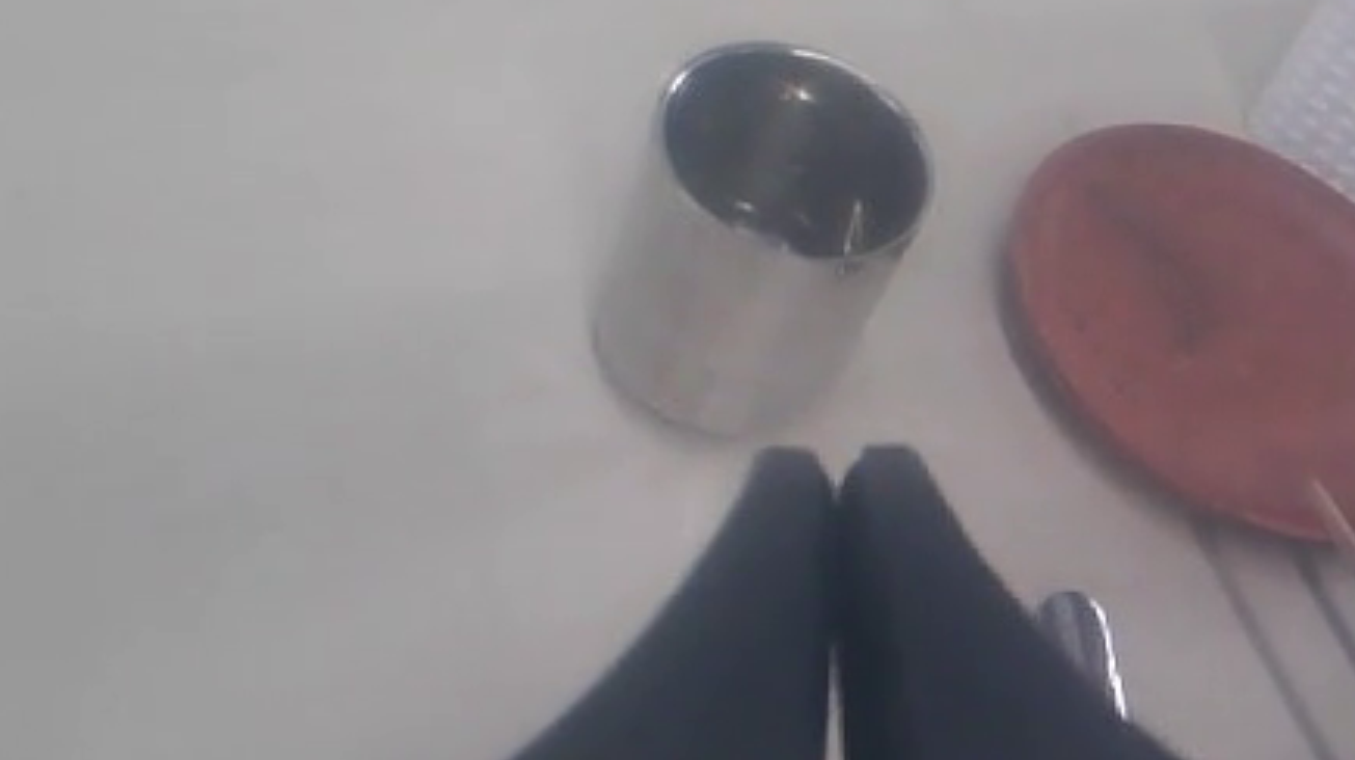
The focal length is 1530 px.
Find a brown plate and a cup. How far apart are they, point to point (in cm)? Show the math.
Brown plate: at (1222, 319), depth ≈ 46.8 cm
Cup: at (780, 194), depth ≈ 38.0 cm
Difference in the image plane ≈ 13.7 cm
Depth difference = 46.8 - 38.0 = 8.8 cm
Distance = √(difference in the image plane² + depth difference²) = √(13.7² + 8.8²) = 16.3 cm
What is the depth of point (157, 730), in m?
0.31
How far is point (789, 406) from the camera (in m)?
0.39
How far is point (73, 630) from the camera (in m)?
0.32
